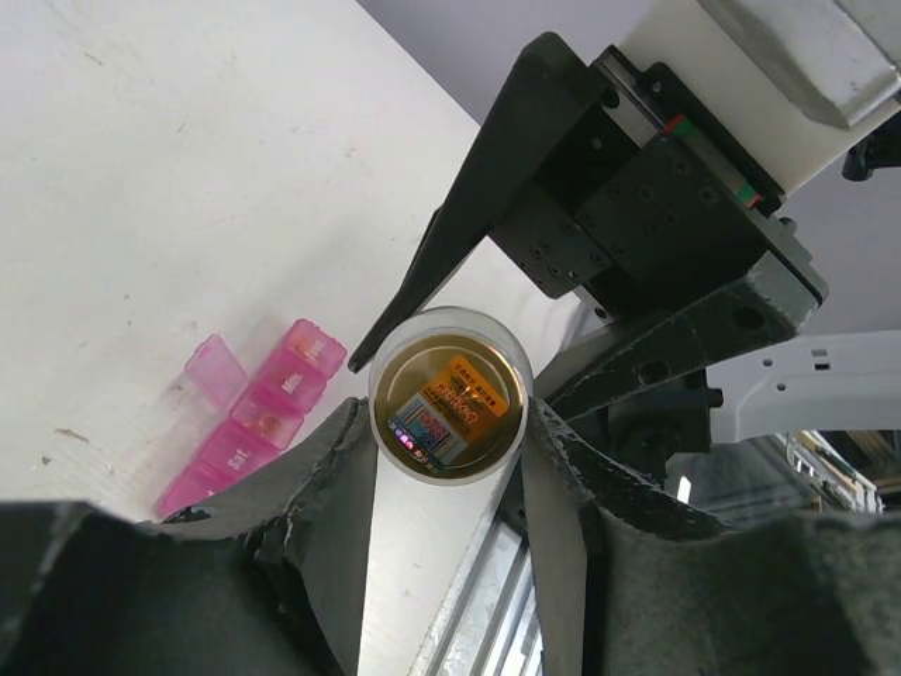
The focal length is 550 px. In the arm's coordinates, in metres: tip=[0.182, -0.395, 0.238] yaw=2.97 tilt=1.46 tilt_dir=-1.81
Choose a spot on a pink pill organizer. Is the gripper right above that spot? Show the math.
Pink pill organizer: pixel (268, 404)
Spot straight below the gripper: (451, 410)
Offset right in the image ≈ -0.004 m
Offset up in the image ≈ 0.076 m
Image right, in the arm's axes = (cos(yaw), sin(yaw)) = (cos(2.97), sin(2.97)) = (-0.985, 0.171)
Image up, in the arm's axes = (-sin(yaw), cos(yaw)) = (-0.171, -0.985)
Move = offset right × image right + offset up × image up = -0.004 × (-0.985, 0.171) + 0.076 × (-0.171, -0.985) = (-0.009, -0.076) m
New position = tip + move = (0.182, -0.395) + (-0.009, -0.076) = (0.173, -0.471) m
Distance to move = √((-0.009)² + (-0.076)²) = 0.077 m
Lined up (within 0.02 m)? 0.077 ≥ 0.02, so no
